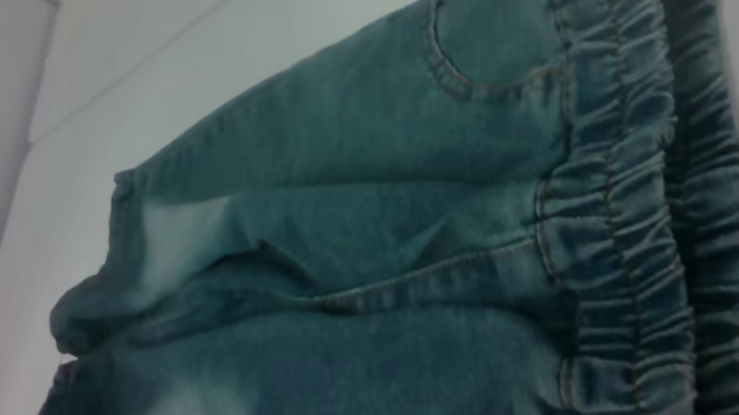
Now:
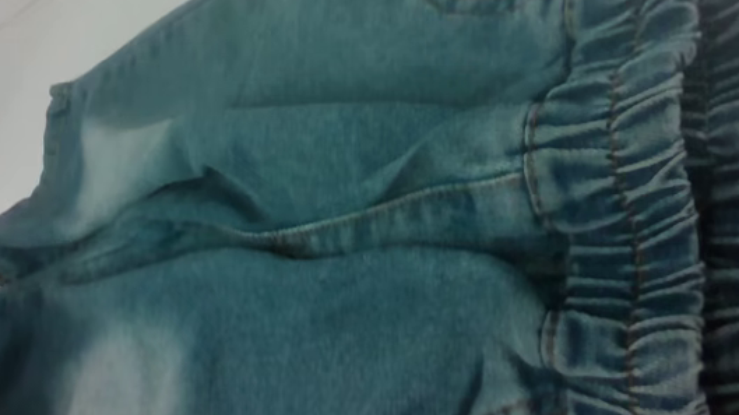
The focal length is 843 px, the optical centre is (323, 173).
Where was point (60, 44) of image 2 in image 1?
[118, 133]
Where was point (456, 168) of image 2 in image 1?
[479, 237]
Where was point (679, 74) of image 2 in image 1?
[661, 152]
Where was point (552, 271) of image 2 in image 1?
[565, 325]
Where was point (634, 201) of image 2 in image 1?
[631, 259]
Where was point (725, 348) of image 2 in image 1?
[714, 380]
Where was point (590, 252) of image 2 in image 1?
[597, 305]
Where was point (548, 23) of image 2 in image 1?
[549, 111]
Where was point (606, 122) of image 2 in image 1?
[604, 194]
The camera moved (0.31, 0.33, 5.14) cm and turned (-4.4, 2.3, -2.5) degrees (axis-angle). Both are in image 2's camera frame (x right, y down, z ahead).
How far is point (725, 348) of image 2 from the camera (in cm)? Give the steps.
Same point in image 1: (714, 380)
Lens distortion: small
With the camera's turn undone = (714, 380) rotated by (4.4, -2.3, 2.5) degrees = (660, 325)
Shift in x = 660 − 725 = -65 px
Pixels from centre = 660 − 323 = 337 px
Depth = (focal length × move right − pixels from centre × move ahead) / shift = (843 × 0.31 − 337 × 5.14) / (-65) = (261.33 − 1732.18) / (-65) = -1470.85 / (-65) = 22.6 cm
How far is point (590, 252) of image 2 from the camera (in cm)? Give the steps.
Same point in image 1: (597, 305)
Lens distortion: small
With the camera's turn undone = (597, 305) rotated by (4.4, -2.3, 2.5) degrees = (553, 249)
Shift in x = 553 − 590 = -37 px
Pixels from centre = 553 − 323 = 230 px
Depth = (focal length × move right − pixels from centre × move ahead) / shift = (843 × 0.31 − 230 × 5.14) / (-37) = (261.33 − 1182.2) / (-37) = -920.87 / (-37) = 24.9 cm
